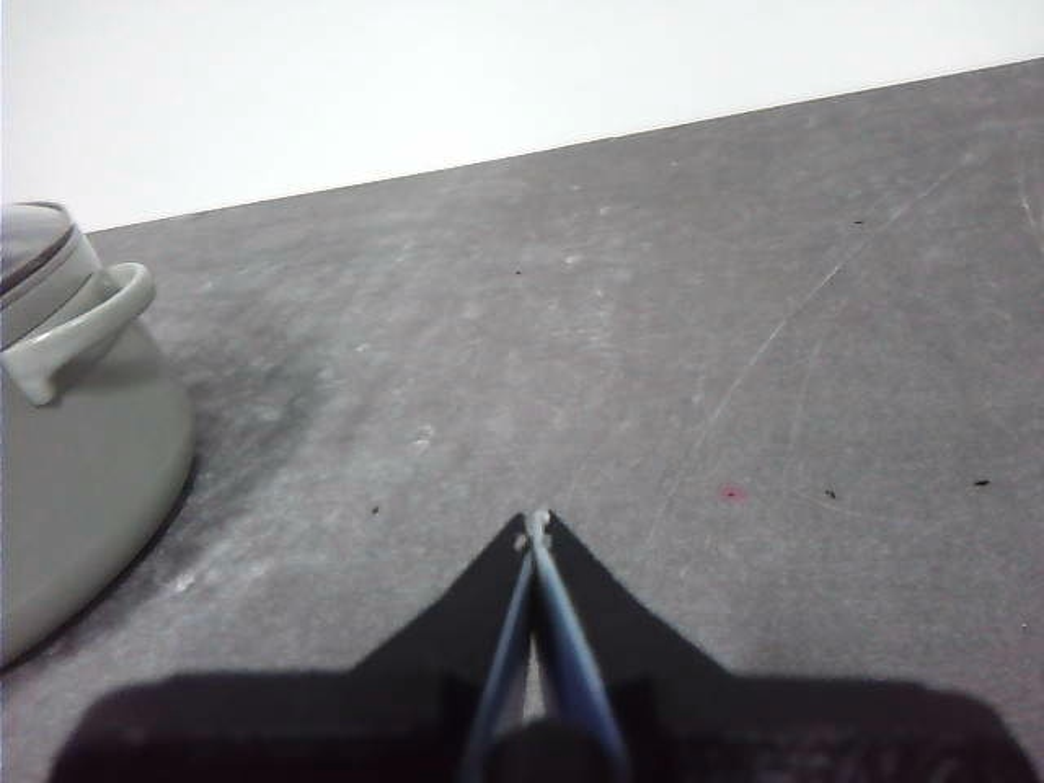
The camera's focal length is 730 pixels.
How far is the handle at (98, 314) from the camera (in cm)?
27.0
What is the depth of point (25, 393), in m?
0.274
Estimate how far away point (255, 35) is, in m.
0.730
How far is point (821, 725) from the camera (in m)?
0.053
